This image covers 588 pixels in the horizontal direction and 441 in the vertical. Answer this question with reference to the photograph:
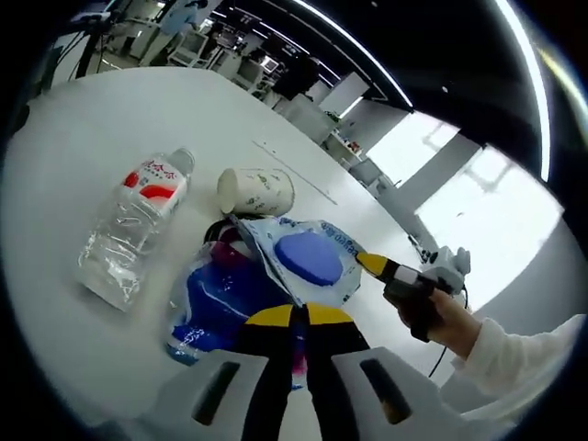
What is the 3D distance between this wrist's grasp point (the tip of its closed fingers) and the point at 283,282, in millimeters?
26

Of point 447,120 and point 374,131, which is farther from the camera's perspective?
point 374,131

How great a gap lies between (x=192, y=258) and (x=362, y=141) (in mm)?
5402

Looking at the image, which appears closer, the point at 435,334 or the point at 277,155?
the point at 435,334

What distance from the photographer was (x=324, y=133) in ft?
5.176

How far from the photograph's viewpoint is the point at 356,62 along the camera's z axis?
13.027 ft

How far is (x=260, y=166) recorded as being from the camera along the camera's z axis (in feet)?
1.236

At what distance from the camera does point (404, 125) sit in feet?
12.425

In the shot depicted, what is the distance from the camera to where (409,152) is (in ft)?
10.850

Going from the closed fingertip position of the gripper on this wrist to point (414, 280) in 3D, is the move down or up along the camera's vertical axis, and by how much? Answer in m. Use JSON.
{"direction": "down", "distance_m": 0.035}

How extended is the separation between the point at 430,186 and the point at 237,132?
3.074 meters

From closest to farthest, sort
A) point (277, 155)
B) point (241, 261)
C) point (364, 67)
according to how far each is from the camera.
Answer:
point (241, 261) < point (277, 155) < point (364, 67)

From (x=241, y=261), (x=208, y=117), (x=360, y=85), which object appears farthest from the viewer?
(x=360, y=85)

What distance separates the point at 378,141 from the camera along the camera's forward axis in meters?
4.296

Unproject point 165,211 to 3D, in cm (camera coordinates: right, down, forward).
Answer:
(-9.7, -0.5, 11.6)

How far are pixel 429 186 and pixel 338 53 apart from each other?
4.720 metres

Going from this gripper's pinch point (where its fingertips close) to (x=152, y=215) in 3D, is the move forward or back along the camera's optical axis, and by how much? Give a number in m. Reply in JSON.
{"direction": "back", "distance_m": 0.023}

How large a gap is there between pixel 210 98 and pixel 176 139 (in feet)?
1.019

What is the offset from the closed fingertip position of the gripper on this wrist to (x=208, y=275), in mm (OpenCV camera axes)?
(-64, -10, 0)

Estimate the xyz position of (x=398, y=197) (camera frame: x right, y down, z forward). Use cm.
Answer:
(167.6, -36.3, 299.6)

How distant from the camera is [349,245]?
0.946 ft

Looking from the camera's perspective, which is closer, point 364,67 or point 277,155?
point 277,155

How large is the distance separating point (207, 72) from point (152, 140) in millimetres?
773

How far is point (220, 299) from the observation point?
0.390 feet

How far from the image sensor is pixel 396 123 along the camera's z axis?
407.2cm

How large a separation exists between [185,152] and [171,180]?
0.066m

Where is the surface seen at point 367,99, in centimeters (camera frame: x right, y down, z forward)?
(243.4, -430.7, 578.5)
